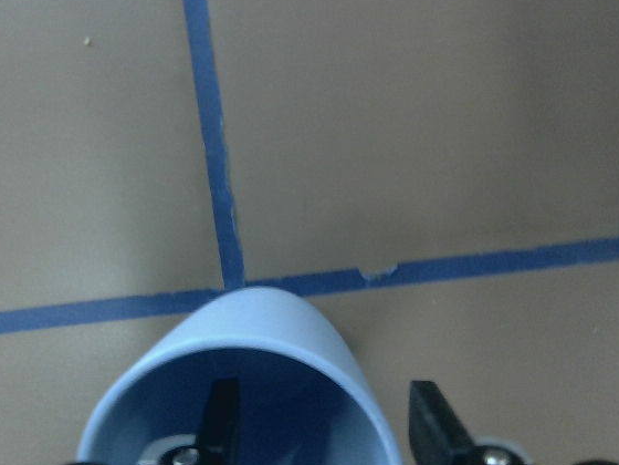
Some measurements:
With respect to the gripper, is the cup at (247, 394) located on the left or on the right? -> left
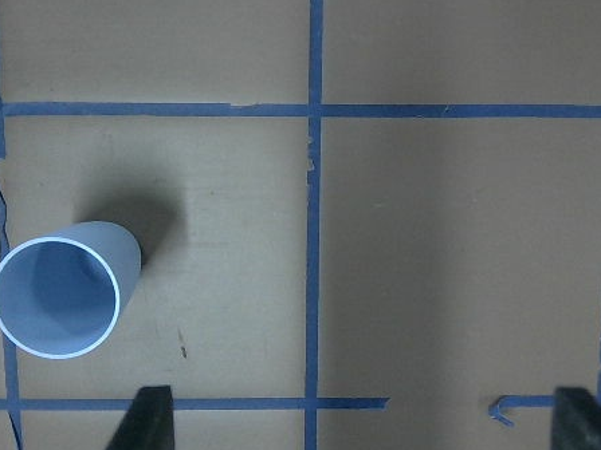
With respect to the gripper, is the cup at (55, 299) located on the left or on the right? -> left
